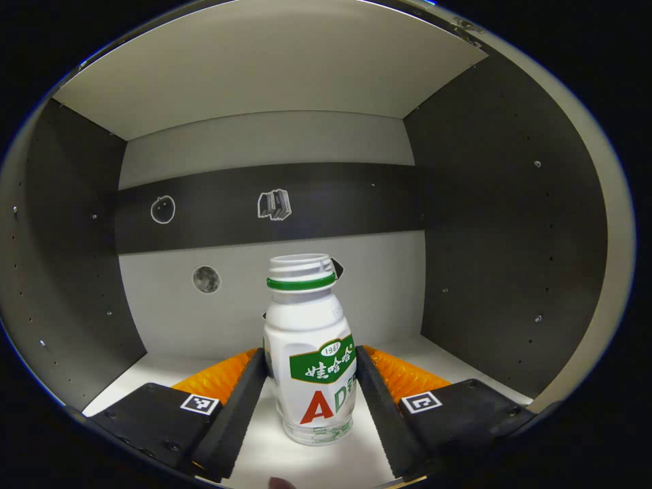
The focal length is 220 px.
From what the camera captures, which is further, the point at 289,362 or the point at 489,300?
the point at 489,300

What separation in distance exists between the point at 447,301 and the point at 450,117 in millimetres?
295

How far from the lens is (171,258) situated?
0.247 m

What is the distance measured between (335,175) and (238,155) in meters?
0.144

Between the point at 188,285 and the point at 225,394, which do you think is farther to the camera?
the point at 188,285

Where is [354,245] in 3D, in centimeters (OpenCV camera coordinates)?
(4.0, 0.2, 30.3)

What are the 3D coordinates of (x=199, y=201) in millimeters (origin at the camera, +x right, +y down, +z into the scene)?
(-171, -68, 255)

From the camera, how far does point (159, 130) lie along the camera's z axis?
0.234m

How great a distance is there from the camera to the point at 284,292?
109mm

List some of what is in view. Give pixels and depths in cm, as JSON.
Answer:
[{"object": "white cabinet shelf", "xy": [161, 370], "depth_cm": 21.0}, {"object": "white bottle", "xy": [310, 339], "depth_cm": 10.2}]

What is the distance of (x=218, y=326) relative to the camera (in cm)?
26.3

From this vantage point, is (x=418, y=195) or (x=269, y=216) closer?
(x=269, y=216)

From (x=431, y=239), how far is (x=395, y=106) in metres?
0.256

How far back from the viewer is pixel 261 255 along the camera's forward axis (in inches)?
10.83

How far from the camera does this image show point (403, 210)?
318 mm

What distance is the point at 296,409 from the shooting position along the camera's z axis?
0.100 m

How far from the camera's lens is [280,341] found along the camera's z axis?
0.340 ft

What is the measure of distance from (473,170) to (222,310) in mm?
386
